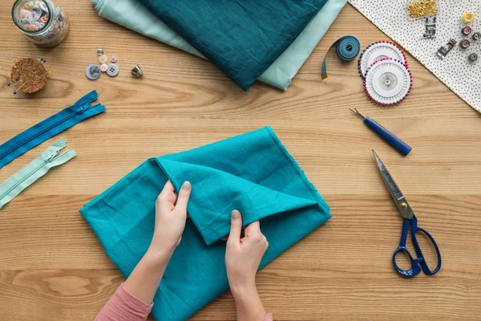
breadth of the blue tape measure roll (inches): 2
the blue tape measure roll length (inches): 4
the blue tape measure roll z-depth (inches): 41
